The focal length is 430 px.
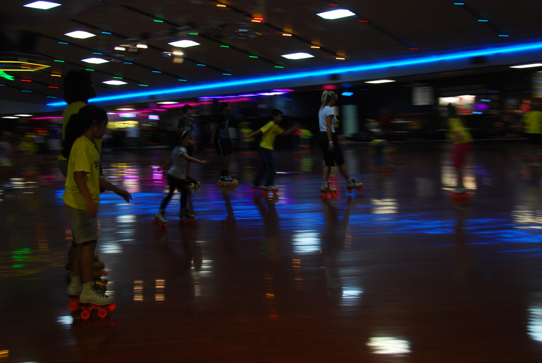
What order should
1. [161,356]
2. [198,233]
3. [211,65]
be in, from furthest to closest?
[211,65], [198,233], [161,356]

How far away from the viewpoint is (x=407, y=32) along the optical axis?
1509 cm

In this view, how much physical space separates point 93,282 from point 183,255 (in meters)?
1.10

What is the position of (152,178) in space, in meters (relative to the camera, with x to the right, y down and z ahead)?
(-2.64, -0.08, 9.61)

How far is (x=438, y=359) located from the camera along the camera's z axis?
1.85 meters

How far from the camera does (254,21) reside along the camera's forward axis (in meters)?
10.3

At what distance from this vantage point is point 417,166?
10.1 meters

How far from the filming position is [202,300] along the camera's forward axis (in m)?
2.56

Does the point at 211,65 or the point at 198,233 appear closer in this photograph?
the point at 198,233

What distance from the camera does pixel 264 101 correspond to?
23328 millimetres

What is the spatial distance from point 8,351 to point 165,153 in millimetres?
18736

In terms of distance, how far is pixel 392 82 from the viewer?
71.1 ft

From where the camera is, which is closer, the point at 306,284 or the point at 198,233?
the point at 306,284

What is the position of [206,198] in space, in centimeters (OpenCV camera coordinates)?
(-97, 25, 646)

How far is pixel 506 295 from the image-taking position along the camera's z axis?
247 centimetres

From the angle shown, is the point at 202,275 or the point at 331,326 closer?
the point at 331,326

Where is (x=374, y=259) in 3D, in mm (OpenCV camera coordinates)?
(777, 584, 3244)

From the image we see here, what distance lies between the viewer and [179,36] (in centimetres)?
1420

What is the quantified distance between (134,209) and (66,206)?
3.26m

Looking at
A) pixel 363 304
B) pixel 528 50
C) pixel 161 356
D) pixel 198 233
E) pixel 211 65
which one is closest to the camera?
pixel 161 356

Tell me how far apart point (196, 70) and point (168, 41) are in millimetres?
5101

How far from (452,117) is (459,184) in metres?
0.90

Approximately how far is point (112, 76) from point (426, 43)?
16.5m
